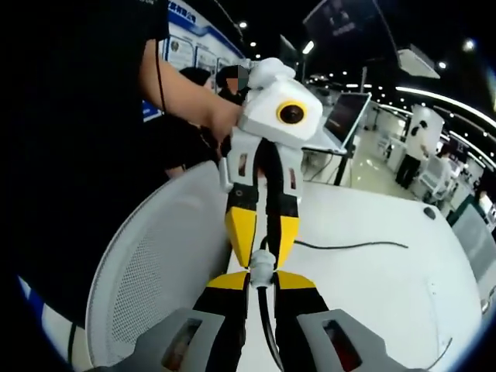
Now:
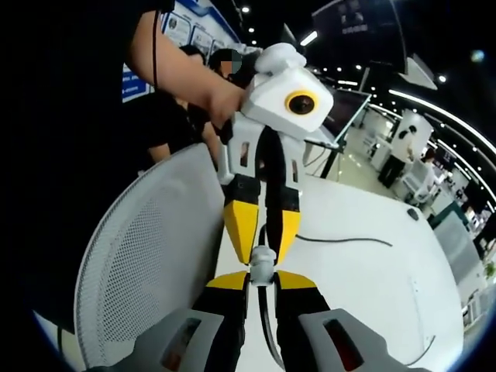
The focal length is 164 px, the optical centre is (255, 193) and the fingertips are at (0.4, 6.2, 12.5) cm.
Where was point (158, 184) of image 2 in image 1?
[171, 199]
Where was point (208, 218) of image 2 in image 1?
[219, 230]
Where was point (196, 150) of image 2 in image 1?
[205, 167]
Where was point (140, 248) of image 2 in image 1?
[153, 257]
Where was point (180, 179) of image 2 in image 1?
[192, 194]
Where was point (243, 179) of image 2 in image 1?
[241, 187]
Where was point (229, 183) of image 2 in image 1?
[228, 192]
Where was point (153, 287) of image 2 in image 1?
[163, 291]
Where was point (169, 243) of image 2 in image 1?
[180, 252]
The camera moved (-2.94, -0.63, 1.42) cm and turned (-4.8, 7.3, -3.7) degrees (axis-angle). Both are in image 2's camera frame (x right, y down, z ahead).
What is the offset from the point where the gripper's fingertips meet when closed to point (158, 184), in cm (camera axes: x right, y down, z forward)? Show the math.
Match in image 1: (171, 199)
Lens distortion: too large to triangulate
Depth: about 22.5 cm
Right of the camera: about -15.2 cm
Down from the camera: about -1.4 cm
From the fingertips = (right, down, depth) - fingertips = (-15.2, -1.4, 22.5) - (0.4, 6.2, 12.5) = (-15.6, -7.6, 10.0) cm
Between the fingers? no
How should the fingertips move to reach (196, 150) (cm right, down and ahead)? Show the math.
Match in image 1: (205, 167)
Lens distortion: too large to triangulate
Depth: about 30.1 cm
Right of the camera: about -11.6 cm
Down from the camera: about -8.3 cm
From the fingertips = (right, down, depth) - fingertips = (-11.6, -8.3, 30.1) - (0.4, 6.2, 12.5) = (-12.0, -14.5, 17.6) cm
Between the fingers? no
